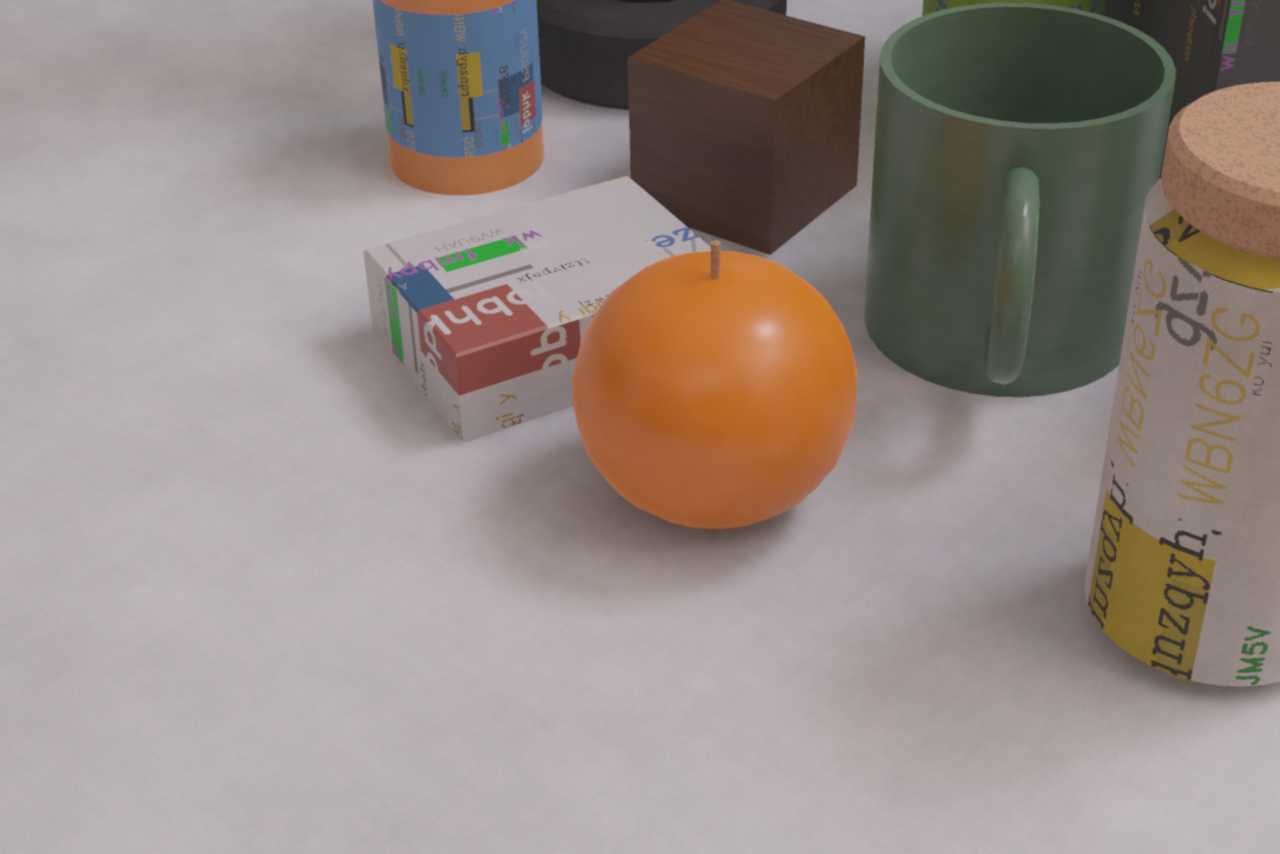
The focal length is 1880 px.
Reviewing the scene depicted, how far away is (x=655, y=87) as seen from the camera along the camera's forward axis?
2.012 feet

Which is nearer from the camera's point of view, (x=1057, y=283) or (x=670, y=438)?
(x=670, y=438)

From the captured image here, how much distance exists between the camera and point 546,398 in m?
0.55

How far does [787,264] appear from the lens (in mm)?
616

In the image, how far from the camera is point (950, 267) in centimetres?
53.4

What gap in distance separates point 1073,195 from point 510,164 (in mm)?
219

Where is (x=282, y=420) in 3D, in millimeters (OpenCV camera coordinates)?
(-105, -2, 550)

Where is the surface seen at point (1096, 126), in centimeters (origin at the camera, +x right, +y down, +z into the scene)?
(12.2, -8.0, 50.3)

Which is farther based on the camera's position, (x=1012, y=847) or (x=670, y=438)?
(x=670, y=438)

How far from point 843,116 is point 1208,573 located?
252 millimetres

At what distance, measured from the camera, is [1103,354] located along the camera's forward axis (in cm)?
55.4

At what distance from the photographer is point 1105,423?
0.54 m

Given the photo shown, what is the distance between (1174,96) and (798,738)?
29.7cm

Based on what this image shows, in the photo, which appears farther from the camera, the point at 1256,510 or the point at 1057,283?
the point at 1057,283

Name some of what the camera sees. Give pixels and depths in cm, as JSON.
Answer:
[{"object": "block", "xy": [747, 122], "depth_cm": 59.8}, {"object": "box", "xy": [513, 298], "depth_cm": 54.4}]

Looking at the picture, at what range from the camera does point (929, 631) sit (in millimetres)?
472

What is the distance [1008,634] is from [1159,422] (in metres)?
0.08

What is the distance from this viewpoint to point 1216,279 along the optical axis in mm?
389
